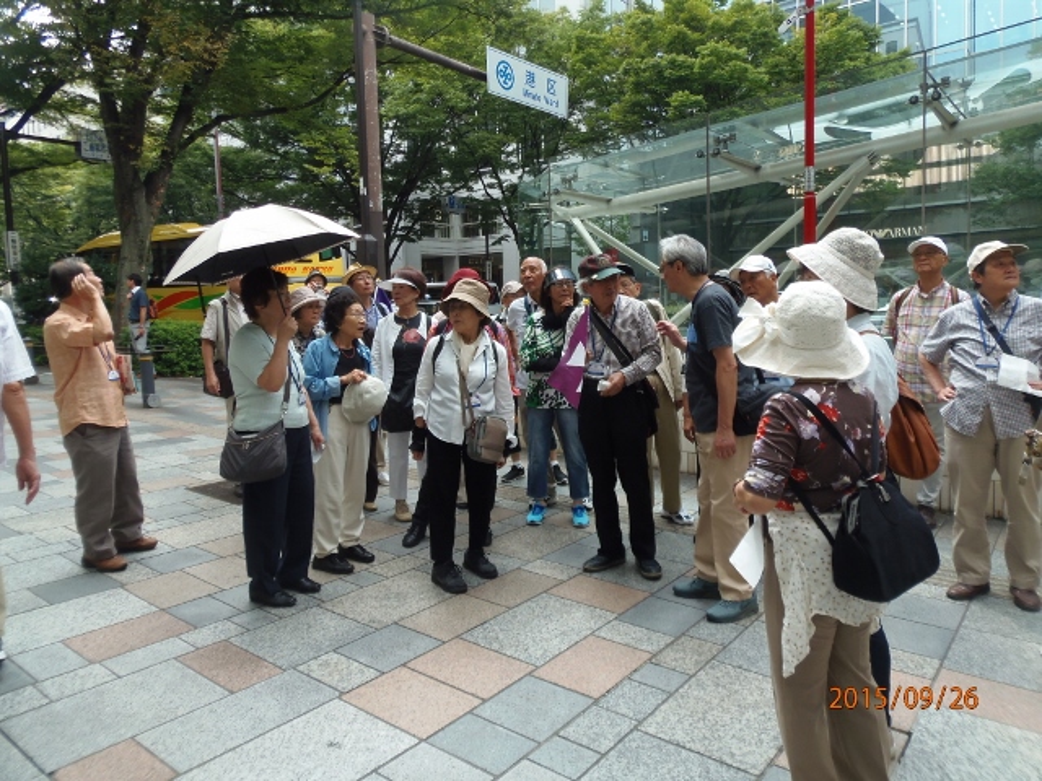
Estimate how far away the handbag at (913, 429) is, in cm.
240.0
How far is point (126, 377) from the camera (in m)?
4.135
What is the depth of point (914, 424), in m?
2.325
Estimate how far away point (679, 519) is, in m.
4.570
